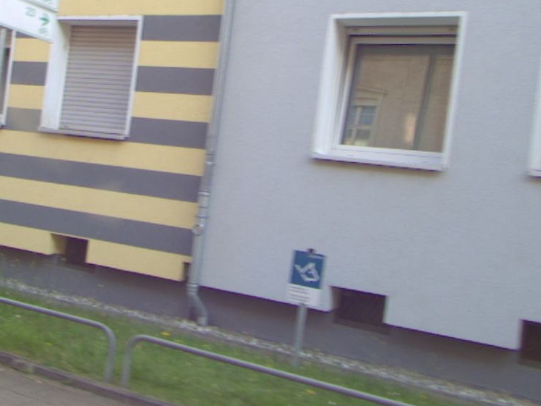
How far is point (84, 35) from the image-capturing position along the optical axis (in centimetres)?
859

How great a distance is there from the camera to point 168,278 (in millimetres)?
7667

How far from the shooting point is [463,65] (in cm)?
660

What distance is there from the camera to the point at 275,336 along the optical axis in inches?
288

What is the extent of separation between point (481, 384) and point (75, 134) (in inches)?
195

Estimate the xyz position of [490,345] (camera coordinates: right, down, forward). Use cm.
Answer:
(186, 117, 633)

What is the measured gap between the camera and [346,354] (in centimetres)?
698

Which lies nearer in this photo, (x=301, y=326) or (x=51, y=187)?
(x=301, y=326)

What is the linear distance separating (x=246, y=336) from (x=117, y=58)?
146 inches

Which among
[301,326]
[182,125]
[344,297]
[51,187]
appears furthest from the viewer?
[51,187]

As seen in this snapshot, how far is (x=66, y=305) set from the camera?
7.65 m

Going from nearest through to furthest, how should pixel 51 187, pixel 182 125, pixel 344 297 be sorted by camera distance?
pixel 344 297 → pixel 182 125 → pixel 51 187

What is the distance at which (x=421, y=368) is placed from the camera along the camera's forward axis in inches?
263

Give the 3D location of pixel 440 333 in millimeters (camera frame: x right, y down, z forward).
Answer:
(1479, 1114, 6496)

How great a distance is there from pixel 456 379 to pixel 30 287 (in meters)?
5.01

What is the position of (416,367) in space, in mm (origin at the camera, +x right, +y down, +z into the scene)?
(1321, 1455, 6731)

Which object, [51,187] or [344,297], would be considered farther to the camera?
[51,187]

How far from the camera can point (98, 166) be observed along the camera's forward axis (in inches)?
319

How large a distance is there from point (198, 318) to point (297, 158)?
1977 mm

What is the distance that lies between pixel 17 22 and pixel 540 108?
4.37m

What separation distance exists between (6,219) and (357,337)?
4505 mm

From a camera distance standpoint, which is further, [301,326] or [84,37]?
[84,37]

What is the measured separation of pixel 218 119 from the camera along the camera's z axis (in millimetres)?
7436
